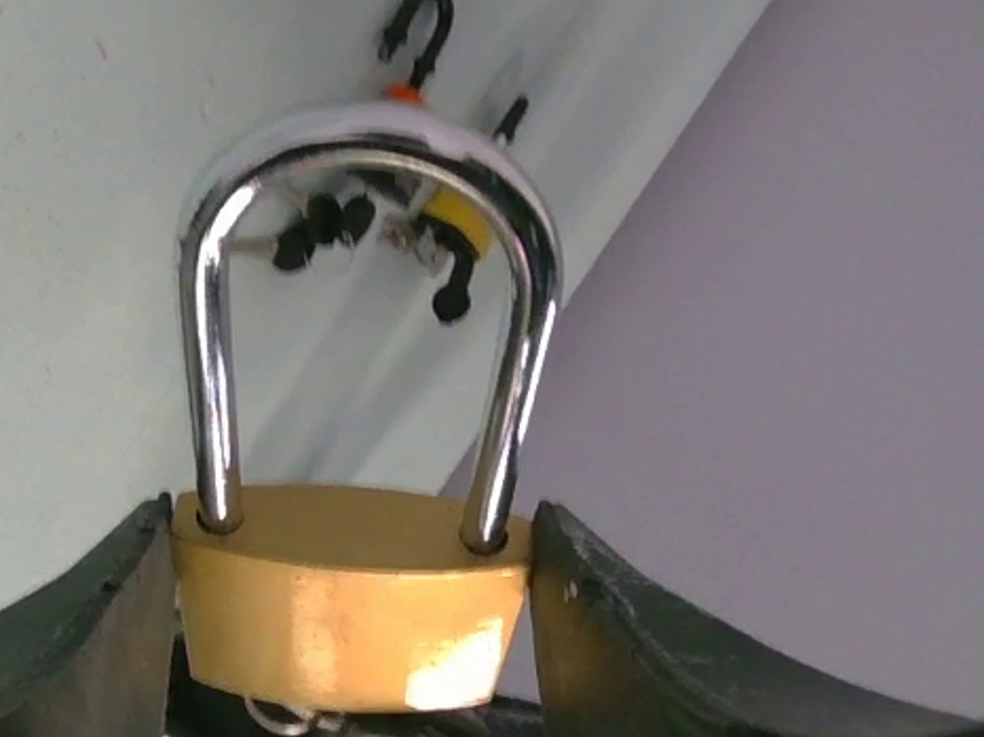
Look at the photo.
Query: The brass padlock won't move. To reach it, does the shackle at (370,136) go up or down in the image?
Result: down
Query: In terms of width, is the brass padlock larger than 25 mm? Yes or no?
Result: yes
